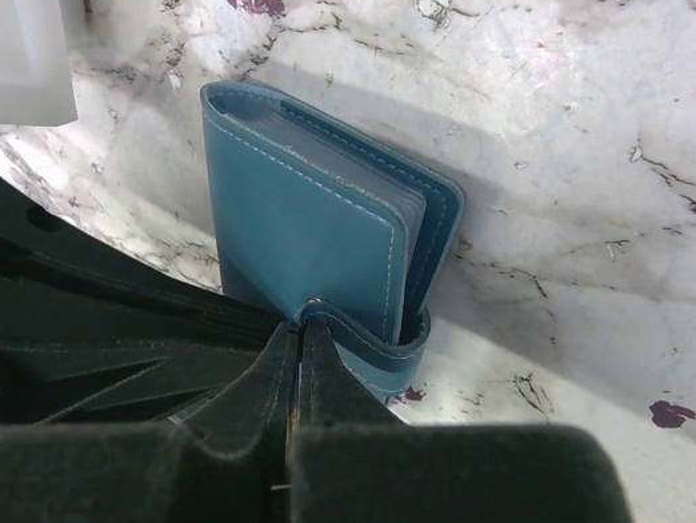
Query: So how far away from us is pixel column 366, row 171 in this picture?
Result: 128 mm.
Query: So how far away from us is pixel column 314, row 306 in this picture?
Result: 147 mm.
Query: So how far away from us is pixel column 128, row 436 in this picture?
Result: 33 mm.
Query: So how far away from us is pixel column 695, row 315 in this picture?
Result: 107 mm.
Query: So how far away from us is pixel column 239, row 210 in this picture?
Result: 150 mm.
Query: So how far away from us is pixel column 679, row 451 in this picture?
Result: 125 mm.
